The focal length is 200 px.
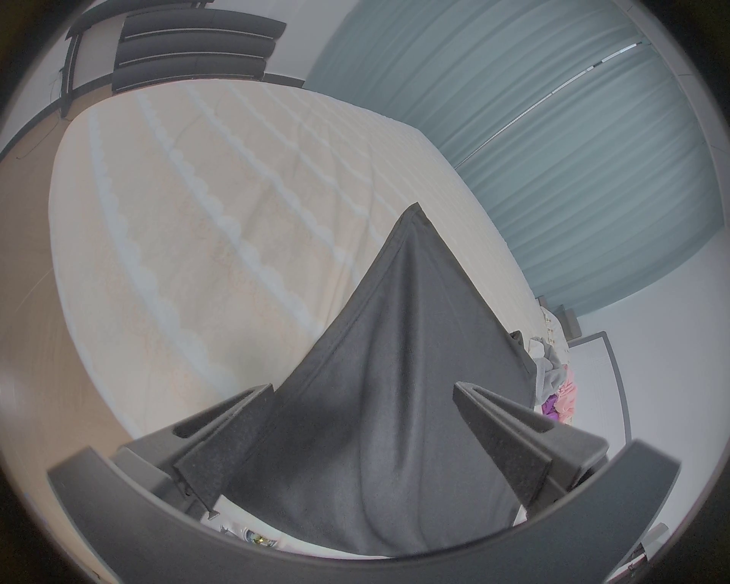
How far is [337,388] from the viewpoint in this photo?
0.144 meters

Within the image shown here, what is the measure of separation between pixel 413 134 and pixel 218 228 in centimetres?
105.9

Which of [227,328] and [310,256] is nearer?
[227,328]

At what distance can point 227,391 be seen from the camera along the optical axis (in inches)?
4.08

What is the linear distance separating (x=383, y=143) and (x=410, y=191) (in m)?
0.195

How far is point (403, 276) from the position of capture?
0.242m

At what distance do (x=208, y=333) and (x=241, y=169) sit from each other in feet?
0.556

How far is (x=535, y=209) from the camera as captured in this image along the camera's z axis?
1097mm

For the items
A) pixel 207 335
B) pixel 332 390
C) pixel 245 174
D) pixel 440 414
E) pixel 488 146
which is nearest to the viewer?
pixel 207 335

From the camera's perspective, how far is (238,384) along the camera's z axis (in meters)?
0.110

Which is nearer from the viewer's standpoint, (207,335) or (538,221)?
(207,335)

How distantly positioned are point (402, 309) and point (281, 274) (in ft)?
0.434

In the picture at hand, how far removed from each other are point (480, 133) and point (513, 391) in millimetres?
1566

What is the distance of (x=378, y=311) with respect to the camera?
7.80 inches

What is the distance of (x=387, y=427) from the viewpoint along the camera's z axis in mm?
155

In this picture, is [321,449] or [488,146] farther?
[488,146]

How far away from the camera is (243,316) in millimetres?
127

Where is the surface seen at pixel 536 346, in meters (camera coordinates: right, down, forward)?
(0.604, 0.193, 0.542)

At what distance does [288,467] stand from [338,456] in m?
0.039

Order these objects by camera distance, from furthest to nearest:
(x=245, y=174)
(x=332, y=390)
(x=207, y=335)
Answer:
(x=245, y=174), (x=332, y=390), (x=207, y=335)

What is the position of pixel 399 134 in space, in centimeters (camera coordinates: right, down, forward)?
(13.3, -60.3, 62.5)

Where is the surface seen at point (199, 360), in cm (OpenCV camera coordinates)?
(-10.5, 4.4, 10.0)

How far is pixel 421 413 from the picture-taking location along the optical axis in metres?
0.182
